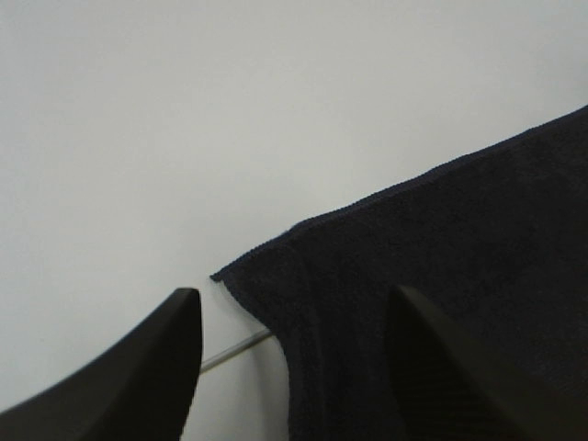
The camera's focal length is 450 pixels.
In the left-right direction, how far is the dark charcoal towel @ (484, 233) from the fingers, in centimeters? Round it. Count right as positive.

9

